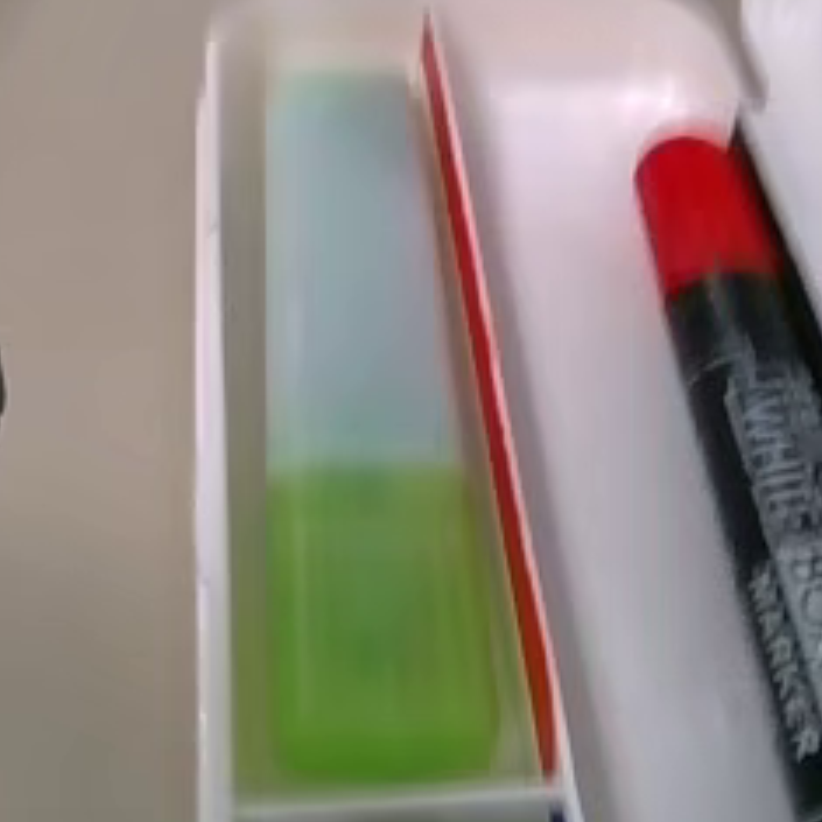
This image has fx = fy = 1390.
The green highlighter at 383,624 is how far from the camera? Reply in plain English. From the viewpoint of this photo, the green highlighter at 383,624 is 164 mm away.
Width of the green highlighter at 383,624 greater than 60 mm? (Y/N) N
